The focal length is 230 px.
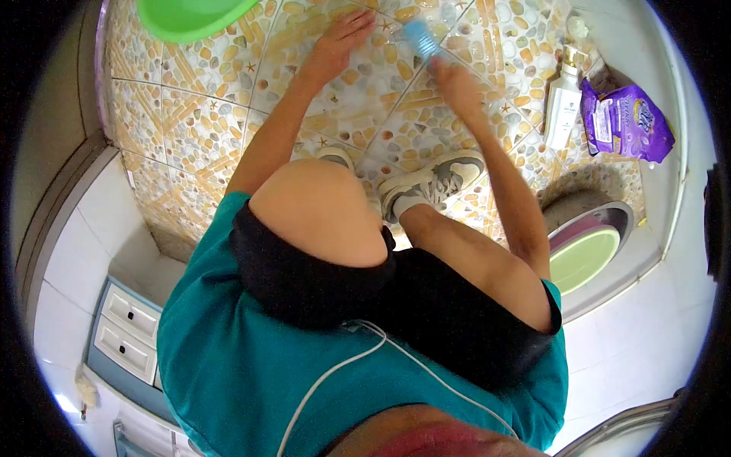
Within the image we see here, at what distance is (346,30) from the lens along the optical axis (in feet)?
0.999

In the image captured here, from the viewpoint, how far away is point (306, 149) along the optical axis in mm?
522

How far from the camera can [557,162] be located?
1.497ft

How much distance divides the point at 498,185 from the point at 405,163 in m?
0.272

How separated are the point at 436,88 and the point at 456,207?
0.356m

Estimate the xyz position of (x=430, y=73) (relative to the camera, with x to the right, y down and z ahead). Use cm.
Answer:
(12.1, -28.6, 36.4)

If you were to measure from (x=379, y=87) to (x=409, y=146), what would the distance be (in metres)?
0.155

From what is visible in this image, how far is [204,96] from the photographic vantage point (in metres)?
0.388

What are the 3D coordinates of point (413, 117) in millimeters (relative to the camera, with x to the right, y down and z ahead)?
(100, -225, 450)

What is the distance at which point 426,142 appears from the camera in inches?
19.61

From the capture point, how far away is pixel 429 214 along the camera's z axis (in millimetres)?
394

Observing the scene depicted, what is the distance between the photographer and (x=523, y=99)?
1.196ft

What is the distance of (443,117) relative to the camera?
437 millimetres

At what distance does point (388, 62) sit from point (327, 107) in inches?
6.26

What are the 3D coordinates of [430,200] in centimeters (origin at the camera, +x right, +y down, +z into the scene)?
(13.8, -5.1, 48.5)

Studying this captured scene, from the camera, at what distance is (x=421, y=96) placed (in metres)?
0.407
